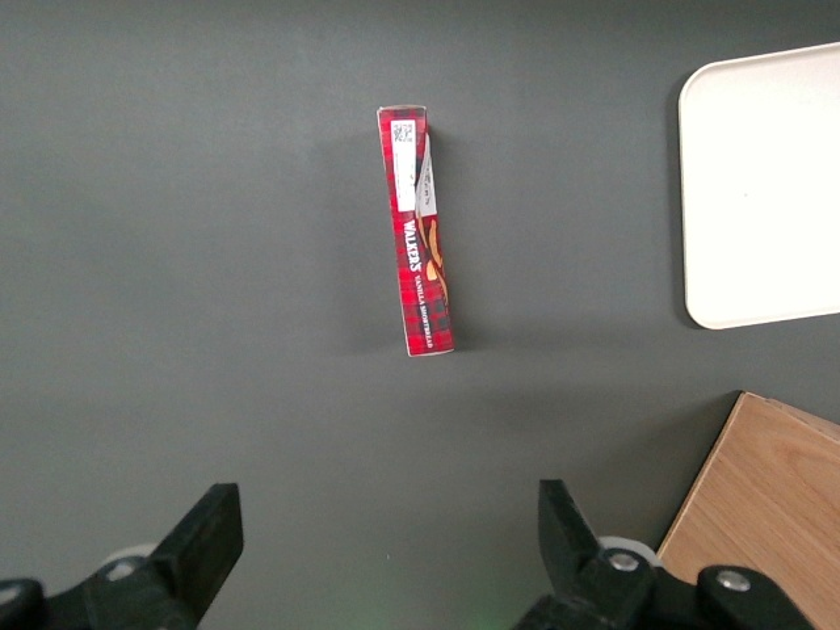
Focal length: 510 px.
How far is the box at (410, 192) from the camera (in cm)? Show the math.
Real span: about 20.9 cm
Opposite edges: (400, 105), (431, 354)
Span in the image = sqrt((431 - 400)^2 + (354 - 105)^2) = 251 px
Distance from the camera = focal length * real span / span in the image = 510 * 20.9 / 251 = 42.5 cm
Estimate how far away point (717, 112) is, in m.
0.495
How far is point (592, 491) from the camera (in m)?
0.595
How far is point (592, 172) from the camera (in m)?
0.515
